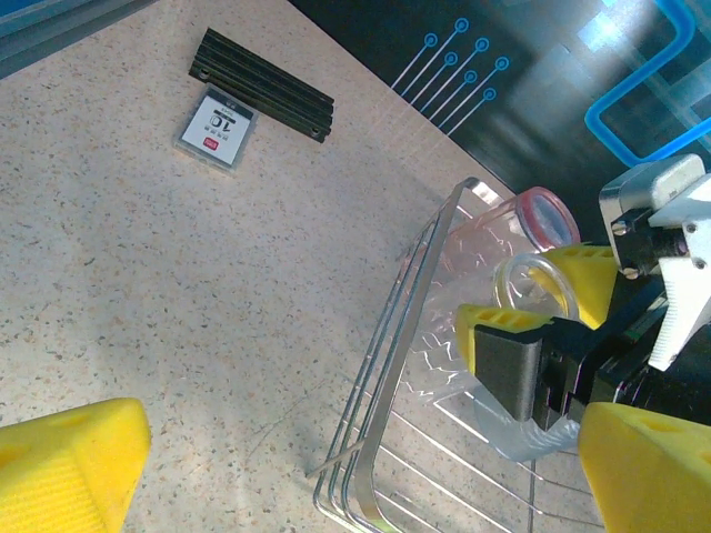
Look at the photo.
Before grasping the rack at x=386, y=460, what lateral and vertical alignment move is needed (cm)? Tell me briefly.
Just 2.0 centimeters right and 22.0 centimeters down.
